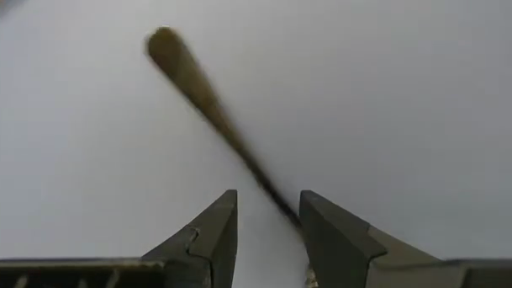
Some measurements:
offset from gripper axis to the dark utensil located at x=213, y=114 = 2 centimetres left, 3 centimetres up
